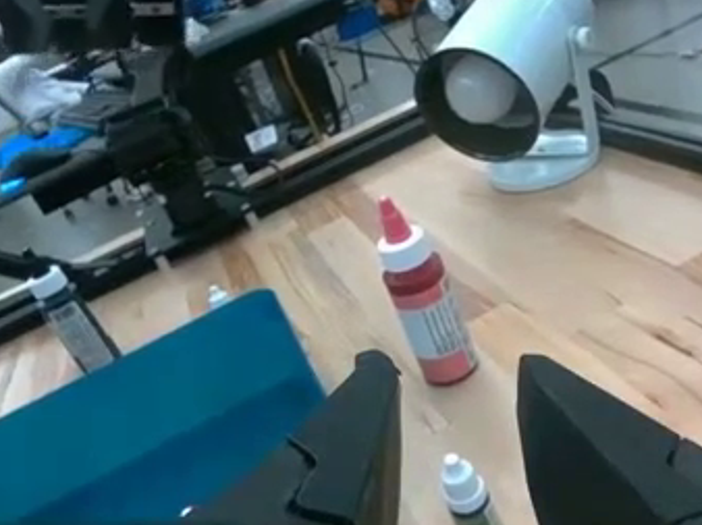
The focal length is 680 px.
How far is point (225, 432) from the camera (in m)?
0.440
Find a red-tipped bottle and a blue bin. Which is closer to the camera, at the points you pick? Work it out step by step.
Red-tipped bottle: pixel (418, 283), depth: about 37.0 cm
Blue bin: pixel (140, 438), depth: about 44.7 cm
Depths: 37.0 < 44.7
Answer: red-tipped bottle
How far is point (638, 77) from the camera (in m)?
3.266
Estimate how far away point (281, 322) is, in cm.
44.5
